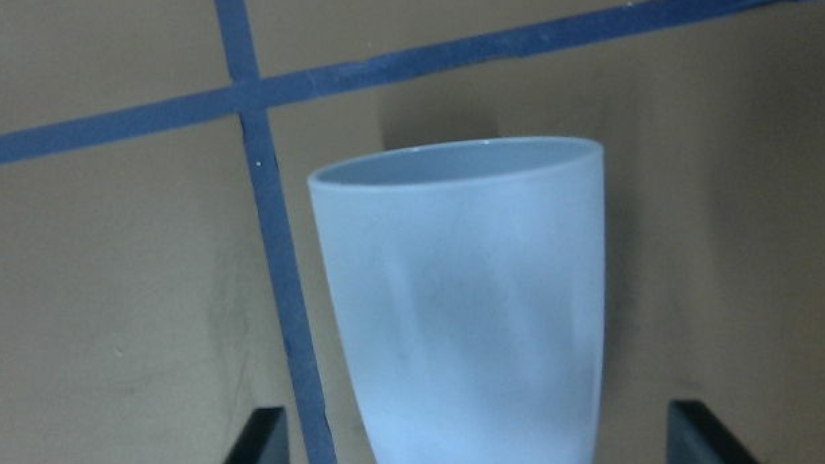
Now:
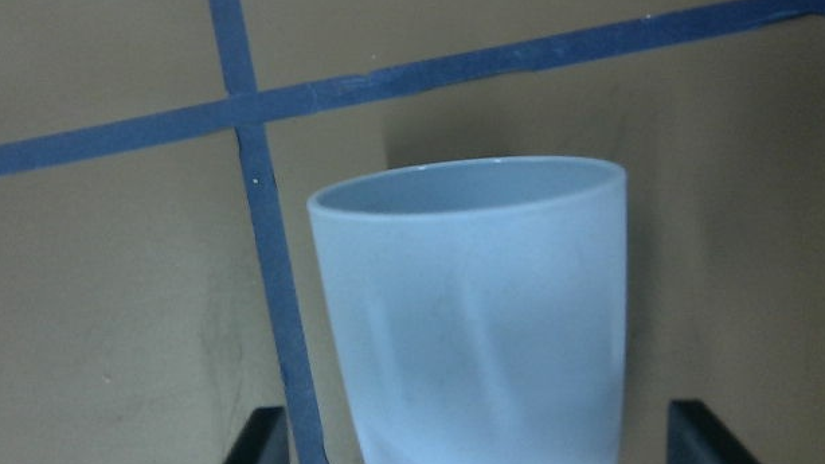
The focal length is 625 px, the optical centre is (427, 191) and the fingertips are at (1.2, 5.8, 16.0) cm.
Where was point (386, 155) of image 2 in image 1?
[382, 138]
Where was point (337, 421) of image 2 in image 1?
[338, 390]
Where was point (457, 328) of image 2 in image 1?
[446, 291]
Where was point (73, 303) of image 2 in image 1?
[86, 281]
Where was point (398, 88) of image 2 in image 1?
[393, 74]
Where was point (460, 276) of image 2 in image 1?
[448, 242]
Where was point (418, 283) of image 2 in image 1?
[411, 250]
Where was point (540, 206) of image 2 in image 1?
[523, 176]
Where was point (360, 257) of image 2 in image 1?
[358, 228]
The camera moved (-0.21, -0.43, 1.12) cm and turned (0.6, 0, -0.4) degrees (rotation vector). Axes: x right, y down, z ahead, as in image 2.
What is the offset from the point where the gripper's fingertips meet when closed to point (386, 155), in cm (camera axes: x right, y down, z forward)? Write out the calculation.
In image 1: (382, 138)
Lens distortion: small
Corrected for the turn = (382, 138) rotated by (-0.6, 0, 0.4) degrees = (382, 144)
Disparity in y = 144 − 155 = -11 px
Pixels from centre = 144 − 191 = -47 px
Depth = (focal length × move down − pixels from centre × move ahead) ÷ disparity = (625 × (-0.43) − (-47) × 1.12) ÷ (-11) = (-268.75 − (-52.64)) ÷ (-11) = -216.11 ÷ (-11) = 19.6 cm
Right of the camera = (x − centre x) × depth ÷ focal length = (386 − 427) × 19.6 ÷ 625 = -1.3 cm
Down from the camera = (y − centre y) × depth ÷ focal length = (155 − 191) × 19.6 ÷ 625 = -1.1 cm
Offset = (right, down, depth) − fingertips = (-1.3, -1.1, 19.6) − (1.2, 5.8, 16.0) = (-2.5, -6.9, 3.6) cm
Would closing now pinch that exact spot? no
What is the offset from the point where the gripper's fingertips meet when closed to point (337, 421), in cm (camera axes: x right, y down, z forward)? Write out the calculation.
In image 1: (338, 390)
Lens distortion: small
Corrected for the turn = (338, 390) rotated by (-0.6, 0, 0.4) degrees = (336, 397)
Disparity in y = 397 − 421 = -24 px
Pixels from centre = 397 − 191 = 206 px
Depth = (focal length × move down − pixels from centre × move ahead) ÷ disparity = (625 × (-0.43) − 206 × 1.12) ÷ (-24) = (-268.75 − 230.72) ÷ (-24) = -499.47 ÷ (-24) = 20.8 cm
Right of the camera = (x − centre x) × depth ÷ focal length = (337 − 427) × 20.8 ÷ 625 = -3.0 cm
Down from the camera = (y − centre y) × depth ÷ focal length = (421 − 191) × 20.8 ÷ 625 = 7.7 cm
Offset = (right, down, depth) − fingertips = (-3.0, 7.7, 20.8) − (1.2, 5.8, 16.0) = (-4.2, 1.9, 4.8) cm
Would closing now pinch that exact spot? no
